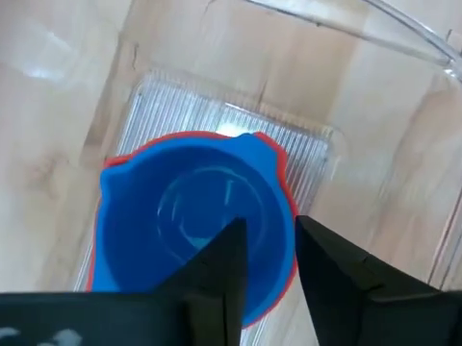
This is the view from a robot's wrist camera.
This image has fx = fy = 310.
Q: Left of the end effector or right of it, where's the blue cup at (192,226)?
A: Should be left.
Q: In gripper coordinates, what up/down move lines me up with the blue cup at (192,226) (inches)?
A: It's 1.0 in down.
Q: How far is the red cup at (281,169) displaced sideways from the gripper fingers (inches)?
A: Best guess: 0.2 in right.
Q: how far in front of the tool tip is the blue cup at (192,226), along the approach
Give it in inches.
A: About 1.9 in along the axis.
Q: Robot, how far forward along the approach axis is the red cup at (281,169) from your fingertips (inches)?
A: 0.7 in ahead.
